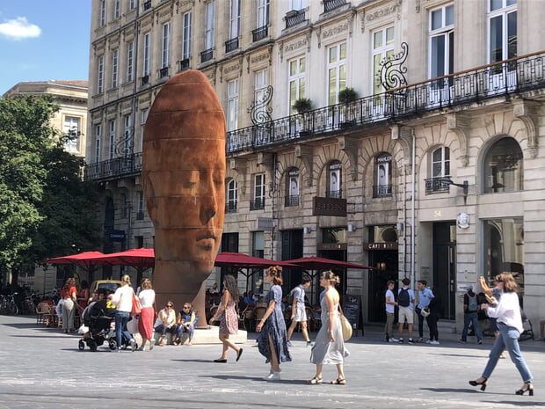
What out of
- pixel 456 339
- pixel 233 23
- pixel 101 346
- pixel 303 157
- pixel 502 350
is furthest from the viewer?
pixel 233 23

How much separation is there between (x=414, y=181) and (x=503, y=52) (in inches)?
199

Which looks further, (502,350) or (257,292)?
(257,292)

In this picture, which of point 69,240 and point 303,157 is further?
point 69,240

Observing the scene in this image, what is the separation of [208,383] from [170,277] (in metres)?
8.56

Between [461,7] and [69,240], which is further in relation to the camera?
[69,240]

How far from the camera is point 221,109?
67.9 feet

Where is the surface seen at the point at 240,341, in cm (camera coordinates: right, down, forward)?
(-79, 337, 2009)

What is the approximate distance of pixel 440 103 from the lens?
25375mm

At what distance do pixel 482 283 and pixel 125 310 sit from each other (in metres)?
8.40

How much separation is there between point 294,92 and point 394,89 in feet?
25.0

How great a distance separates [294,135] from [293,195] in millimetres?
2741

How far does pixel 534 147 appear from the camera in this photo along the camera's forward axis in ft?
76.1

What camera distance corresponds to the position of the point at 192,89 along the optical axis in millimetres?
20406

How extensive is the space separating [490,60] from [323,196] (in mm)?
8917

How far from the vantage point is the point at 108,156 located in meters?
48.2

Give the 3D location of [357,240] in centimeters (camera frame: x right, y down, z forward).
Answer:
(303, 129, 2922)

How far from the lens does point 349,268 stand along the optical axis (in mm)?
28953

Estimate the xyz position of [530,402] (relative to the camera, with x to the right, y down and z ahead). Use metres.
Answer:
(3.28, 2.52, 10.41)

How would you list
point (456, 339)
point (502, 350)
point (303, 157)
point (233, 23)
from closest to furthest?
1. point (502, 350)
2. point (456, 339)
3. point (303, 157)
4. point (233, 23)

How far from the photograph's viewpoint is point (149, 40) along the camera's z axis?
4469 centimetres

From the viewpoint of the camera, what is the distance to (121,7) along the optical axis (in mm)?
48250

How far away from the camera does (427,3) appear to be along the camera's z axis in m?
27.2
